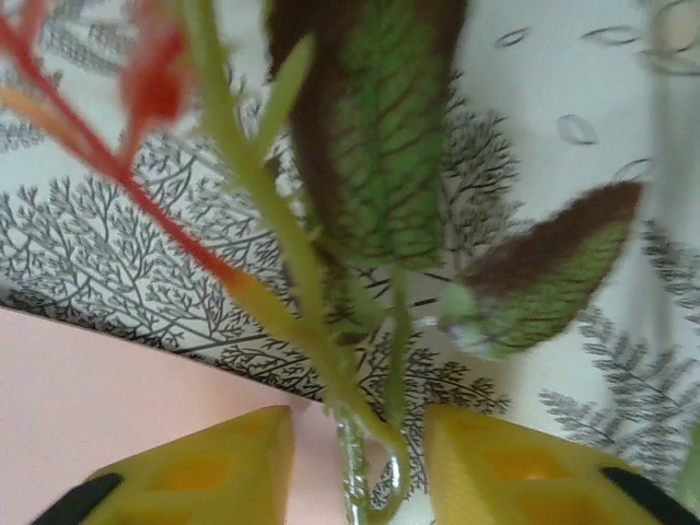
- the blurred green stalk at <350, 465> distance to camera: 0.099 metres
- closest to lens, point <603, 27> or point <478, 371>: point <603, 27>
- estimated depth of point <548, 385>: 0.087 metres
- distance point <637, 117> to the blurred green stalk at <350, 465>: 0.090 metres
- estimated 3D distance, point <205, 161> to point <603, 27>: 0.068 metres
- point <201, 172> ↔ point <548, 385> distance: 0.080 metres
